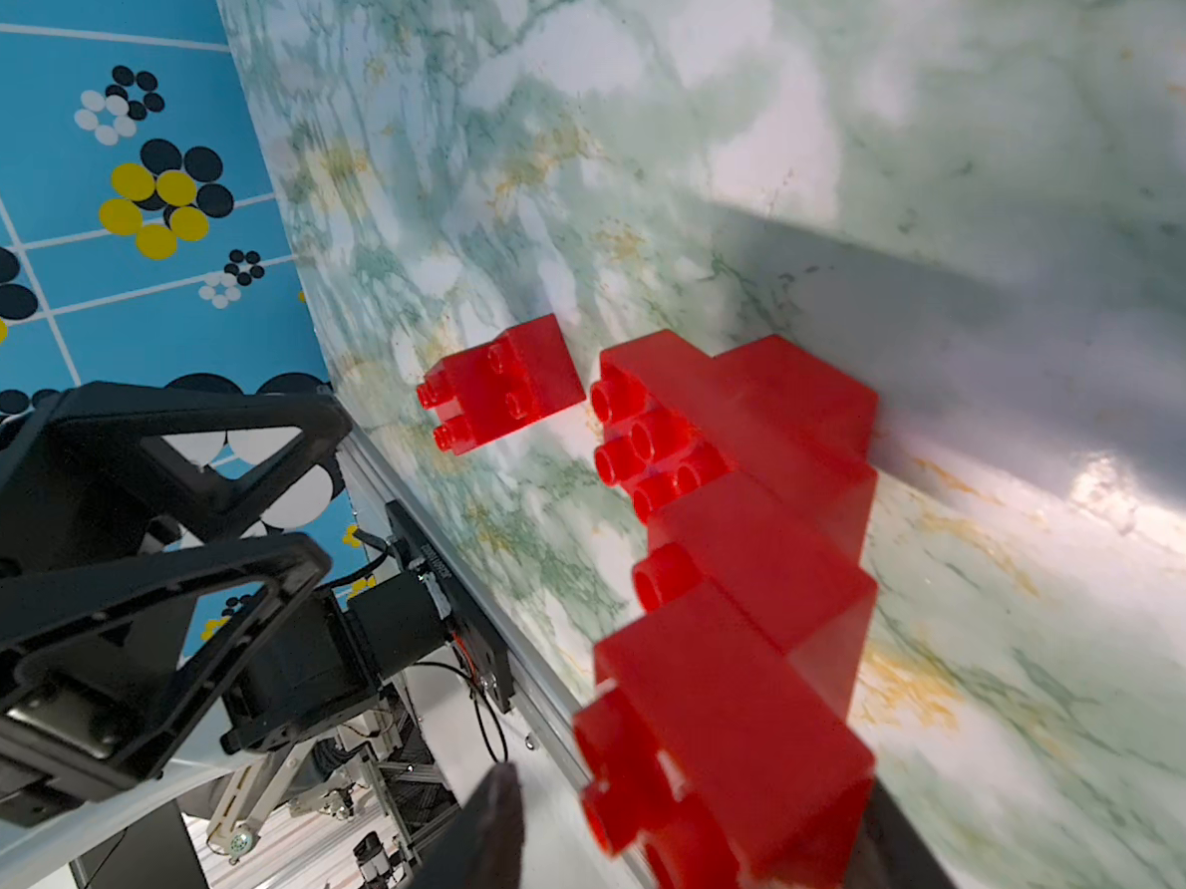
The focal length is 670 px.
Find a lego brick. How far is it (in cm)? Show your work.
Pixel: (726, 534)
Edge pixels: (650, 517), (865, 635)
Span in pixels = √((865 − 650)² + (635 − 517)²) = 245 px
Actual span ≈ 3.4 cm
Distance = focal length × actual span / span in pixels = 670 × 3.4 / 245 = 9.3 cm
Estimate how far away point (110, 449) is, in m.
0.213
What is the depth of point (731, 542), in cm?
9.8
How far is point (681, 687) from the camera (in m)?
0.080
